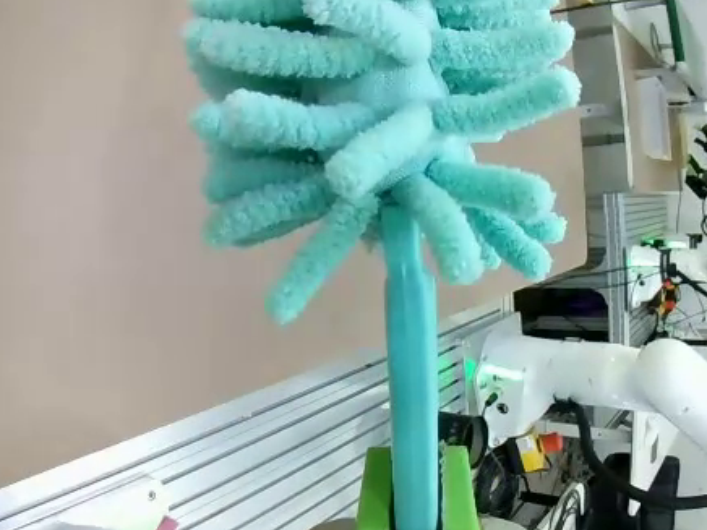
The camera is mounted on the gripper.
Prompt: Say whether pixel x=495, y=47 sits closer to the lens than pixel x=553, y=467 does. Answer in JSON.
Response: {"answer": true}

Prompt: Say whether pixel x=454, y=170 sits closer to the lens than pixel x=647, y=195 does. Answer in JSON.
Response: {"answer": true}

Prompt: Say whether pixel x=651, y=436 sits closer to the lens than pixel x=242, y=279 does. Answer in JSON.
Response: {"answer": false}

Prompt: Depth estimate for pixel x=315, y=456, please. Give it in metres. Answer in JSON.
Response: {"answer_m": 0.717}

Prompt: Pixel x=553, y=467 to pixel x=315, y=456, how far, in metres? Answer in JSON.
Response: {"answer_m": 0.671}

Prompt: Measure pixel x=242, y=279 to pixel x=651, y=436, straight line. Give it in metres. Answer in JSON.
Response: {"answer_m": 2.242}

